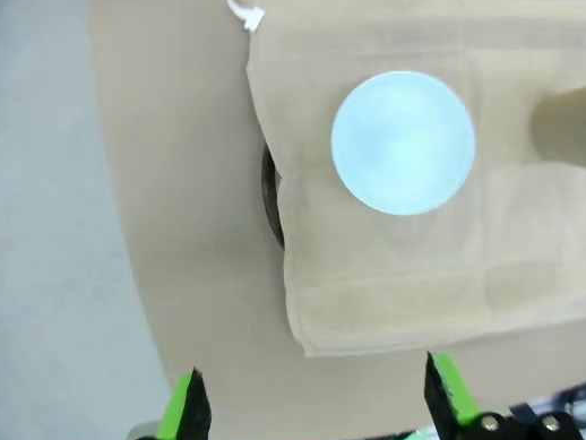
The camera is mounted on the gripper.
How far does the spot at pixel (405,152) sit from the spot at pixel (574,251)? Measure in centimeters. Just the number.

22.9

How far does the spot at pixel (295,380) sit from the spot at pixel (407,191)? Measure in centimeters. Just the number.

24.0

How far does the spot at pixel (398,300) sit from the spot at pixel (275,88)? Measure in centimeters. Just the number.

22.8

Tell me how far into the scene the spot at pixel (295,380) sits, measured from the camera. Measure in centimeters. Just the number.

42.5

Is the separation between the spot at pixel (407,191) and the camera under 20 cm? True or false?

false

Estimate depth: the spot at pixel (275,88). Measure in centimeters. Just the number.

34.6

